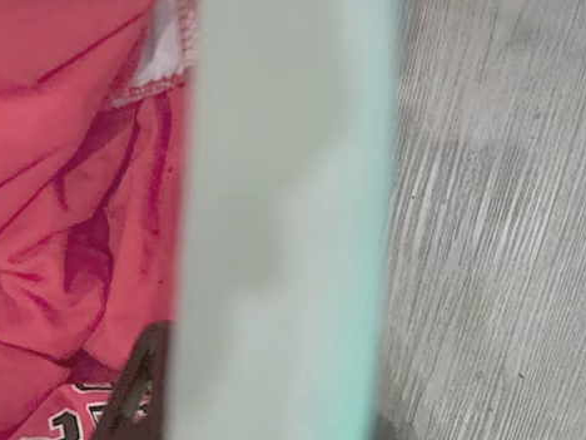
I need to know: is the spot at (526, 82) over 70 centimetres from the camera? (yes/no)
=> No
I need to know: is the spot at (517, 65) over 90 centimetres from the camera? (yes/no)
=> No
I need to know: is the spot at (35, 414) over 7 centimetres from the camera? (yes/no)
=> Yes
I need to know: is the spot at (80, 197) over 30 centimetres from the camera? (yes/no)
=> No
